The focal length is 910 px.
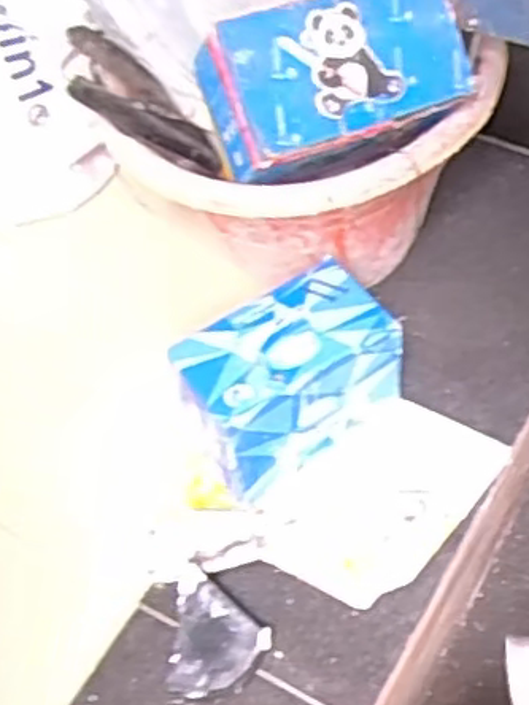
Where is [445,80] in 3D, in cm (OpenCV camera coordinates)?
(10.4, -15.4, 53.5)

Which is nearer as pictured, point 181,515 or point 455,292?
point 181,515

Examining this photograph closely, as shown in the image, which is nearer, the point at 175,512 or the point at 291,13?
the point at 291,13

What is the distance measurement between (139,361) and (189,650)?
0.213m

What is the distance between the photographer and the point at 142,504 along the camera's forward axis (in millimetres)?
606

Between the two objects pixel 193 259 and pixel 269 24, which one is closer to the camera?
pixel 269 24

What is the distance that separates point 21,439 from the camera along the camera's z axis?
0.642m

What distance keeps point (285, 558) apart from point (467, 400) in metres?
0.172

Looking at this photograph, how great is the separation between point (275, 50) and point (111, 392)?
0.256 meters

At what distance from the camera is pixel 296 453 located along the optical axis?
597mm

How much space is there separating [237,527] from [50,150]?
1.088 feet

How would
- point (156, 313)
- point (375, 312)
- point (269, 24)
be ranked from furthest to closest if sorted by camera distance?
point (156, 313)
point (375, 312)
point (269, 24)

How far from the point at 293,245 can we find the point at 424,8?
16.6cm

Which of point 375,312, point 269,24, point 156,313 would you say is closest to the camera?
point 269,24

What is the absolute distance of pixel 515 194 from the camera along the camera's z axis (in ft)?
2.431

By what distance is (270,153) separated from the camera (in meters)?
0.507

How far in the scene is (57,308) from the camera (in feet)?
2.261

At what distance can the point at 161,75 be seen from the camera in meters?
0.578

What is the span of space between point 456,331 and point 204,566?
253mm

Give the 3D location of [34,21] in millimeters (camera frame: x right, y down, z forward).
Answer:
(-158, -227, 680)

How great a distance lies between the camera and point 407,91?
531 mm

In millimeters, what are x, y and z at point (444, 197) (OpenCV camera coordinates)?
(143, -122, 732)

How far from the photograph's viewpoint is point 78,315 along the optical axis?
2.243 ft
